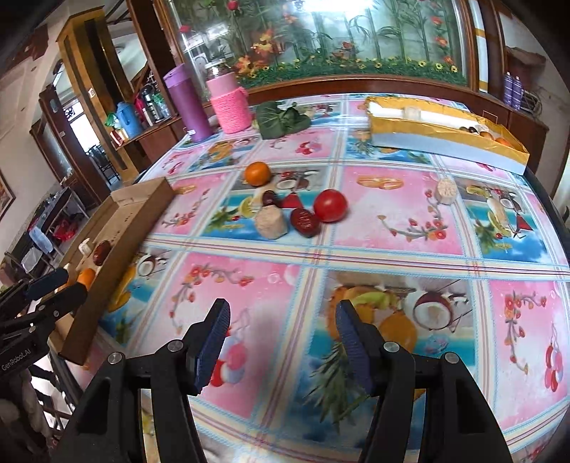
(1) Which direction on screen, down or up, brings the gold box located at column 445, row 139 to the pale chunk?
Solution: down
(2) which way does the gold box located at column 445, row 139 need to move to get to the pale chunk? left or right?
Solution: left
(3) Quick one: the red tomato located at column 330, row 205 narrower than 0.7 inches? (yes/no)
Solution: No
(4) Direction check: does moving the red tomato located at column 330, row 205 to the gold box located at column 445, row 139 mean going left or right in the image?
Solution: right
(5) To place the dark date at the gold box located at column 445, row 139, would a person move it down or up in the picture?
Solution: up
